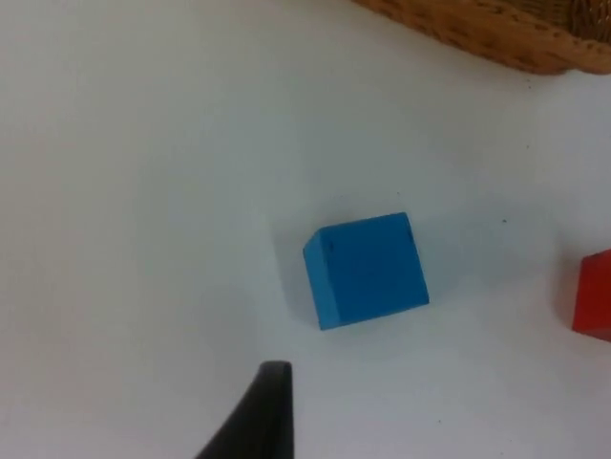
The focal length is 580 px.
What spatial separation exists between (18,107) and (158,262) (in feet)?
0.383

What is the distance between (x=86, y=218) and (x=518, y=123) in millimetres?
276

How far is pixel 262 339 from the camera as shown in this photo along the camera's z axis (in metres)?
0.324

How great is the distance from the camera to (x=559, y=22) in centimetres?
40.3

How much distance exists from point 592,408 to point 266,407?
1.054ft

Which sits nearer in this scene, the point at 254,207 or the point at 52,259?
the point at 52,259

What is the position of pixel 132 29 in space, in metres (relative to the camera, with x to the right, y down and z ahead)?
(-0.106, -0.126, 0.353)

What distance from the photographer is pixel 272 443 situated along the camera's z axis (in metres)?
0.082

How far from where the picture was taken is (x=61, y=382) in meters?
0.299

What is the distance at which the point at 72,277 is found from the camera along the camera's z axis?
31.2 cm

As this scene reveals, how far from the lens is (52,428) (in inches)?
11.55

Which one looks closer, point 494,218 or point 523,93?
point 494,218

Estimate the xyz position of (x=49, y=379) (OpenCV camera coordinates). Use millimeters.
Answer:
(-132, 70, 298)

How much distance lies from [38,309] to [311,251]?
0.145m

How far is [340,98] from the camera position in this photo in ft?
1.210

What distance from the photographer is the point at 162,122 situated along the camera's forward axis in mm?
343

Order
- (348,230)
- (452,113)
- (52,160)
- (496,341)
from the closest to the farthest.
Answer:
1. (348,230)
2. (52,160)
3. (496,341)
4. (452,113)

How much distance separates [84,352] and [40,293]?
0.127ft

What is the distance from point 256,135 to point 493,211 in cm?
15.5

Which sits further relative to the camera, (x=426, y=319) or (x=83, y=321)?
(x=426, y=319)

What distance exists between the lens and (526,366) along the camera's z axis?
0.350 m

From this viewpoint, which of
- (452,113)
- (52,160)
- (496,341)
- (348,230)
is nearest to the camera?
(348,230)

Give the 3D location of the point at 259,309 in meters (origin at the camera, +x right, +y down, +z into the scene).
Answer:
(-0.028, 0.038, 0.327)
